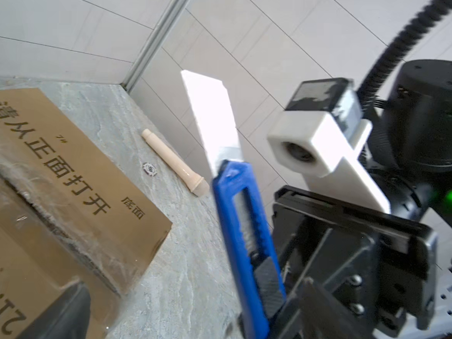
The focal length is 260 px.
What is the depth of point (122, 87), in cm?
85.5
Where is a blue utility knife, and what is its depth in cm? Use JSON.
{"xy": [246, 232], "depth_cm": 12.8}
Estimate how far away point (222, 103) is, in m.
0.114
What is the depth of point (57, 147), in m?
0.255
